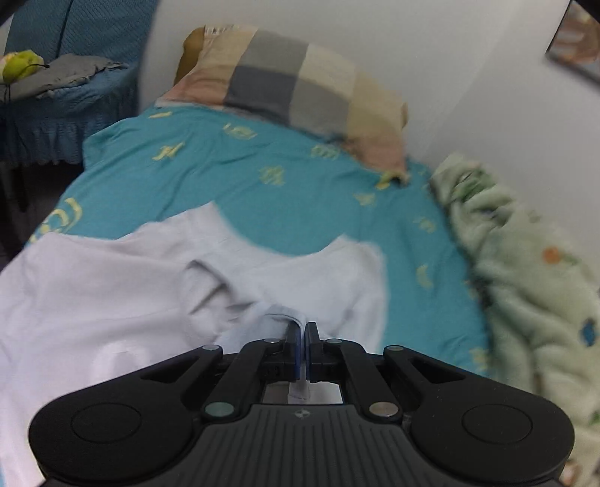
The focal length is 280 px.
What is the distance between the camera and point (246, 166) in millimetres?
446

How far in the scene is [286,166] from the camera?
49.8 cm

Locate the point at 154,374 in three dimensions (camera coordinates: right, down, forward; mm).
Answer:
(-46, 35, 74)

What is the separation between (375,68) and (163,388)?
117.3 centimetres

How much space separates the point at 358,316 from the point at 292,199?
233 mm

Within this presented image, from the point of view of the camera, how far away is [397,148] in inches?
31.16

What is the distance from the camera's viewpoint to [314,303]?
0.267m

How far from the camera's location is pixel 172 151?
1.290 feet

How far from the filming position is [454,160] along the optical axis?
774 mm

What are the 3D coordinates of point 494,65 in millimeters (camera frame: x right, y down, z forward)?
(859, -881, 792)

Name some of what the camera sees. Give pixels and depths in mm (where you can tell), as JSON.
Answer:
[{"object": "teal bed sheet", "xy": [262, 187], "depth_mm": 425}, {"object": "blue-covered stand", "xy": [57, 108]}, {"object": "white T-shirt", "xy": [111, 284], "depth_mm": 196}, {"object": "green fleece blanket", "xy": [525, 269], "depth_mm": 397}, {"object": "checked pillow", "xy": [296, 86], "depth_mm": 653}]

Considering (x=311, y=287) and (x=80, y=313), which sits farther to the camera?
(x=311, y=287)

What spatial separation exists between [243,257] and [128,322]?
0.143 metres

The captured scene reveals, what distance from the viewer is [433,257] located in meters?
0.527

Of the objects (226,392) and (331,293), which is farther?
(331,293)

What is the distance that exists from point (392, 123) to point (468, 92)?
0.608m

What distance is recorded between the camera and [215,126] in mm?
509

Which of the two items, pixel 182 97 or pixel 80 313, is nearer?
pixel 80 313
